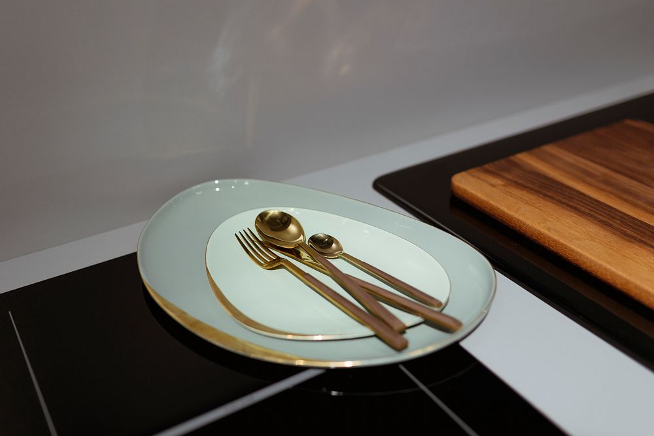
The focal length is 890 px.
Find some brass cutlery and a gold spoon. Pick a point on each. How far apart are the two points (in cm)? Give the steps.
Brass cutlery: pixel (384, 295), depth ≈ 64.9 cm
Gold spoon: pixel (295, 238), depth ≈ 72.6 cm
Difference across the image ≈ 7.9 cm
Depth difference = 72.6 - 64.9 = 7.7 cm
Straight-line distance = √(difference across the image² + depth difference²) = √(7.9² + 7.7²) = 11.0 cm
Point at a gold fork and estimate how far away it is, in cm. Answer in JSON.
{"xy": [319, 287], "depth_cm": 66.4}
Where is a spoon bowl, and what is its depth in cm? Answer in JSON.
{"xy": [280, 229], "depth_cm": 73.6}
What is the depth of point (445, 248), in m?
0.708
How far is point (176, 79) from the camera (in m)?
0.777
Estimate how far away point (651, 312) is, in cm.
66.9
